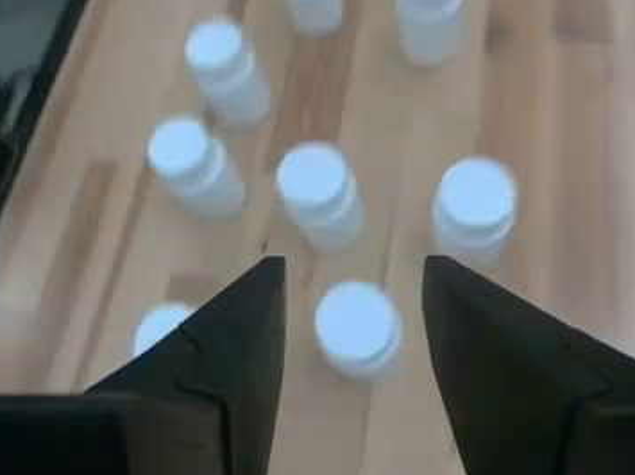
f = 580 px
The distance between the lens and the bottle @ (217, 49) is 34.5 centimeters.
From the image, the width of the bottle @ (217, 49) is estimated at 3.9 centimeters.
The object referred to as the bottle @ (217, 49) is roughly 7.6 centimeters long.
